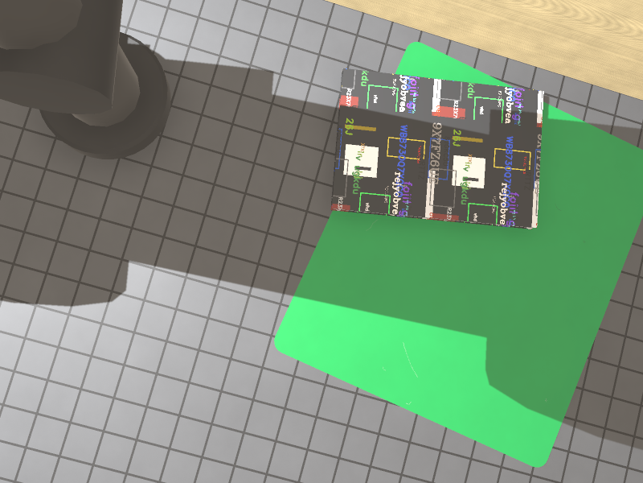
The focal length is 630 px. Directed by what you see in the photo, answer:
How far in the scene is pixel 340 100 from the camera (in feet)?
2.459

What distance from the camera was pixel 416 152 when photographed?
739 millimetres

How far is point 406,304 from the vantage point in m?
0.736

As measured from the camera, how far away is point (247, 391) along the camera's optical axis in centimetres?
71.1

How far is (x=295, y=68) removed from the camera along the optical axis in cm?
75.0

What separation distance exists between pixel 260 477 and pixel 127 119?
1.385ft

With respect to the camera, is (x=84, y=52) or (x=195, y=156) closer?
(x=84, y=52)

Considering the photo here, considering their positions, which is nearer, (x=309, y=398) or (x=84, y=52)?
(x=84, y=52)

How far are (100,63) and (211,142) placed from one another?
0.229 metres

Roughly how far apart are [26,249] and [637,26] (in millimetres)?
1073

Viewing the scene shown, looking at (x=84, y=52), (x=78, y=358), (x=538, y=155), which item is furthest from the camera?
(x=538, y=155)

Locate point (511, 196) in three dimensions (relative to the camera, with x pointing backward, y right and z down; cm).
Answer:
(-74.4, 22.4, -5.4)

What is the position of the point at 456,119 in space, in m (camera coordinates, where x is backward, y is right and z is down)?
(-0.747, 0.159, -0.144)

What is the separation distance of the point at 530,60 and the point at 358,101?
789 millimetres

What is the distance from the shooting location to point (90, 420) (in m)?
0.693

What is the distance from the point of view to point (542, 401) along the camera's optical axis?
740 mm

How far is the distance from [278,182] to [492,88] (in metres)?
0.279

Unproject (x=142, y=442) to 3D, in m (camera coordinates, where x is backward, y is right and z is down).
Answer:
(-0.696, -0.197, 0.221)

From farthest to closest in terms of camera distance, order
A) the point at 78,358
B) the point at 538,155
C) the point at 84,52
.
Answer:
the point at 538,155 → the point at 78,358 → the point at 84,52

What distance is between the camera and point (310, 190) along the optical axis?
738 millimetres

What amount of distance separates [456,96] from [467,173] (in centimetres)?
9.3

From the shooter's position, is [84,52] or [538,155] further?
[538,155]

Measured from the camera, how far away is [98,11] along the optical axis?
1.670 feet
